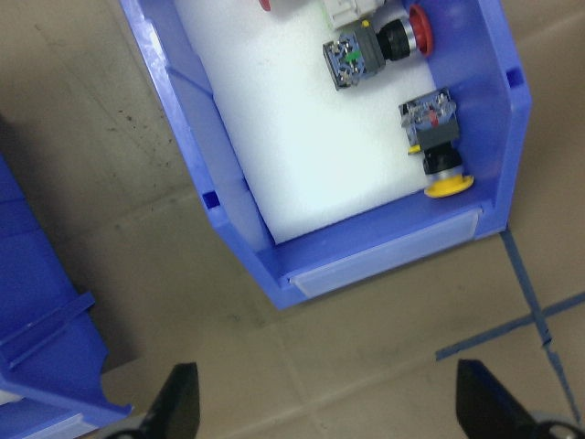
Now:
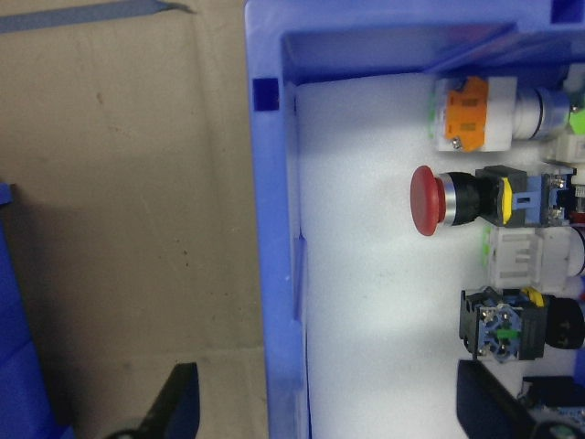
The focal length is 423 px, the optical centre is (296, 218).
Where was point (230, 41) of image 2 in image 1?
out of view
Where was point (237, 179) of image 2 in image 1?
hidden
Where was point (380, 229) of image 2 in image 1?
[249, 26]
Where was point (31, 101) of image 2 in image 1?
out of view
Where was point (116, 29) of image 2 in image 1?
out of view
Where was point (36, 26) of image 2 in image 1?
out of view
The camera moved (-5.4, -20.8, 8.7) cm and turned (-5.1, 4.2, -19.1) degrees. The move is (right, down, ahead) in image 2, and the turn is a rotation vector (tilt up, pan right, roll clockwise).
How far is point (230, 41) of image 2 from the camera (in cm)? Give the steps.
In image 1: out of view, so can't triangulate
Estimated depth ≈ 24.9 cm
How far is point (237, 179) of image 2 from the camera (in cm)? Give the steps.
In image 1: hidden, so can't triangulate
Estimated depth ≈ 26.6 cm
